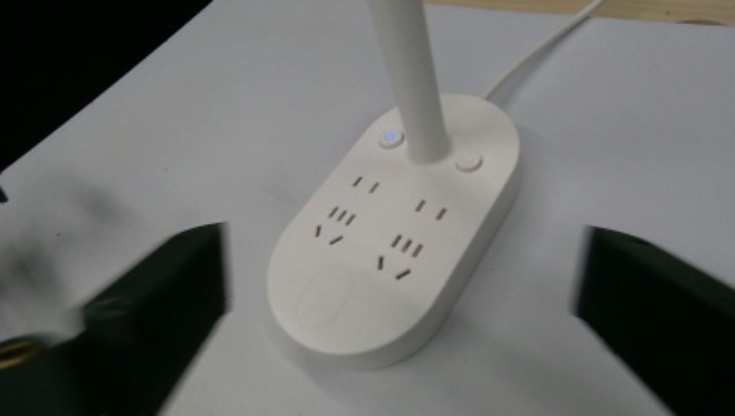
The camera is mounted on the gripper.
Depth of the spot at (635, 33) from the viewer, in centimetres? 28.1 centimetres.
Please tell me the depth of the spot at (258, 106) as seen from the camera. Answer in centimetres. 37.1 centimetres.
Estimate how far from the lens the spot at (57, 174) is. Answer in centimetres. 41.0 centimetres.
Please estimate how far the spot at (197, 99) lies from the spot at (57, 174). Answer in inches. 6.6 inches.
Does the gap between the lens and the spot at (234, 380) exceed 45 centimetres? No.
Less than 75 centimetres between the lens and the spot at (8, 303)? Yes.
